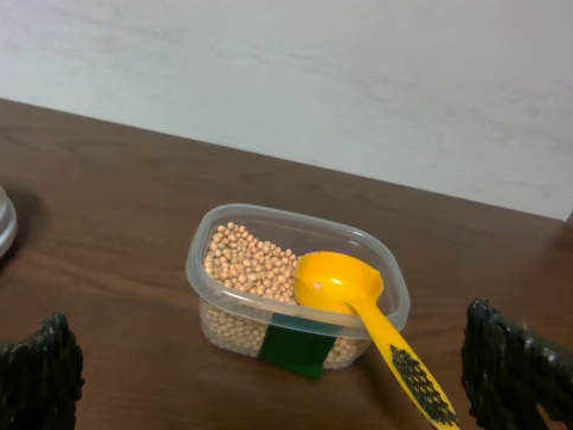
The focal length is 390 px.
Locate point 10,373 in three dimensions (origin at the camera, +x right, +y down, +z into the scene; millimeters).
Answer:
(-54, 31, 71)

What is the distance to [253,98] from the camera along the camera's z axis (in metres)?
0.57

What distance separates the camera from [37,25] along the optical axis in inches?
19.97

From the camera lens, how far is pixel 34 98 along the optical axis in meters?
0.56

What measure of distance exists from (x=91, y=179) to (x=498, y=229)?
22.64 inches

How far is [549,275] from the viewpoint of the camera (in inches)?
20.73

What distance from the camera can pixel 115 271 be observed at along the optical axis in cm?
32.6

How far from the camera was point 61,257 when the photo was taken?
32.3 cm

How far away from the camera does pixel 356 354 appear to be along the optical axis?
0.943 feet

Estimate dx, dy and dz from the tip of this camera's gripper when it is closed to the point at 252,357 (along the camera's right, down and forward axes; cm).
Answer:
(-2.0, 7.3, 19.7)

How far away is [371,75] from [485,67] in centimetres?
16.1

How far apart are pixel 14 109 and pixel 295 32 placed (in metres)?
0.42

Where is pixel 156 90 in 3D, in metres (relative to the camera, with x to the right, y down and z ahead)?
(-0.191, -0.184, 0.559)

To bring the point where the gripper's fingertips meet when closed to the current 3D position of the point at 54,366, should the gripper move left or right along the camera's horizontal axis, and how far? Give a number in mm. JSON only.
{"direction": "left", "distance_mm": 46}

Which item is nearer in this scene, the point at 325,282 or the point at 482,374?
the point at 482,374

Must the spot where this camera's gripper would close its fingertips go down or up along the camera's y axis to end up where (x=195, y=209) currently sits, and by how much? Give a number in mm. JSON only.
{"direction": "up", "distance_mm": 41}

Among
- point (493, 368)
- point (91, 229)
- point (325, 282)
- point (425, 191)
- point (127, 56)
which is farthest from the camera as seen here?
point (425, 191)

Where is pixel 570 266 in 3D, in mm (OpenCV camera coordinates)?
(394, 72, 563)

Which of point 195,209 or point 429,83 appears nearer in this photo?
point 195,209

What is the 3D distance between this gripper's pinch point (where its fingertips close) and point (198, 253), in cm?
17.8

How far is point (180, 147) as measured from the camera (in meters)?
0.57

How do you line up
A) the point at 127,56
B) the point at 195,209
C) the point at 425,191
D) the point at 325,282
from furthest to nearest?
the point at 425,191, the point at 127,56, the point at 195,209, the point at 325,282

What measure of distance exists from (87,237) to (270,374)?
21.2cm

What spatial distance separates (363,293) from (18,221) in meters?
0.32

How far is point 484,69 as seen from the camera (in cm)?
56.7

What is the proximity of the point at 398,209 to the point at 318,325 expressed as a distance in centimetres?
36.3

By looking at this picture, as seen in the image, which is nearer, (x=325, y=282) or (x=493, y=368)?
(x=493, y=368)
